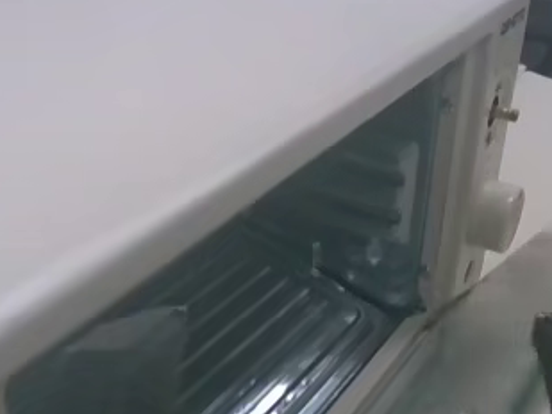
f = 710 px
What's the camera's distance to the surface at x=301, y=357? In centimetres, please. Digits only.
34.2

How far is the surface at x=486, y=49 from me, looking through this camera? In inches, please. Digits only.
11.8

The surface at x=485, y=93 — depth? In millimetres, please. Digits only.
313

